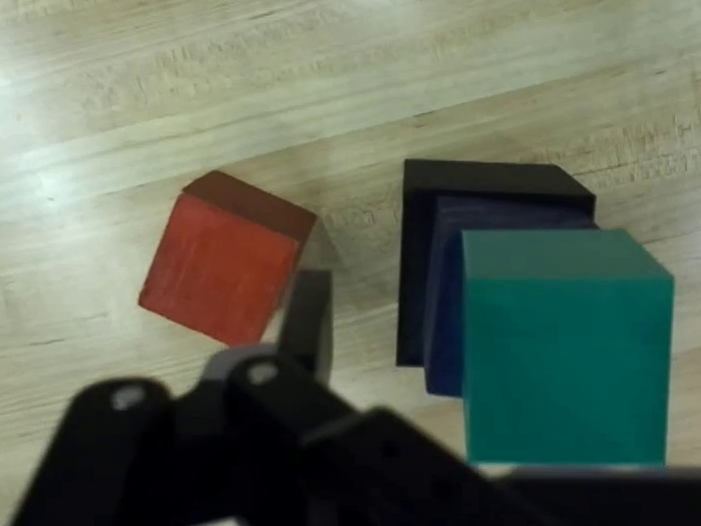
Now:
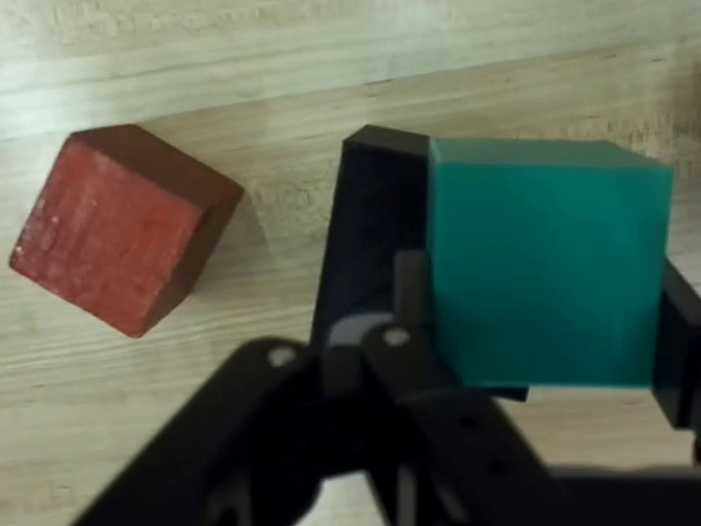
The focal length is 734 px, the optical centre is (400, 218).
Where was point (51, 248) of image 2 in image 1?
[172, 286]
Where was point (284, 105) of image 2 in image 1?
[345, 141]
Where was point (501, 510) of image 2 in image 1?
on the gripper
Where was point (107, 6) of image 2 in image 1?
[184, 72]
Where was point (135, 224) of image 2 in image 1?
[244, 260]
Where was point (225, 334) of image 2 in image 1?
hidden
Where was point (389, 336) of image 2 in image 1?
on the gripper
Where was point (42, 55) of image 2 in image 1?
[131, 119]
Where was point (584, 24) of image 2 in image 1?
[595, 48]
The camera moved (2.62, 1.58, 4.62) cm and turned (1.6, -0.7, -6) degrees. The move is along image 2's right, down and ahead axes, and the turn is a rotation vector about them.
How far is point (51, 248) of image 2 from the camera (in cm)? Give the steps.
Match in image 1: (172, 286)
Lens distortion: small
Corrected for the turn = (172, 286) rotated by (-1.6, 0.7, 6) degrees = (174, 283)
Disparity in x = 174 − 51 = 123 px
Pixels from centre = 174 − 400 = -226 px
Depth = (focal length × move right − pixels from centre × move ahead) ÷ disparity = (734 × 2.62 − (-226) × 4.62) ÷ 123 = (1923.08 − (-1044.12)) ÷ 123 = 2967.2 ÷ 123 = 24.1 cm
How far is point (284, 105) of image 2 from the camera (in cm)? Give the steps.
Match in image 1: (345, 141)
Lens distortion: small
Corrected for the turn = (345, 141) rotated by (-1.6, 0.7, 6) degrees = (361, 157)
Disparity in x = 361 − 284 = 77 px
Pixels from centre = 361 − 400 = -39 px
Depth = (focal length × move right − pixels from centre × move ahead) ÷ disparity = (734 × 2.62 − (-39) × 4.62) ÷ 77 = (1923.08 − (-180.18)) ÷ 77 = 2103.26 ÷ 77 = 27.3 cm
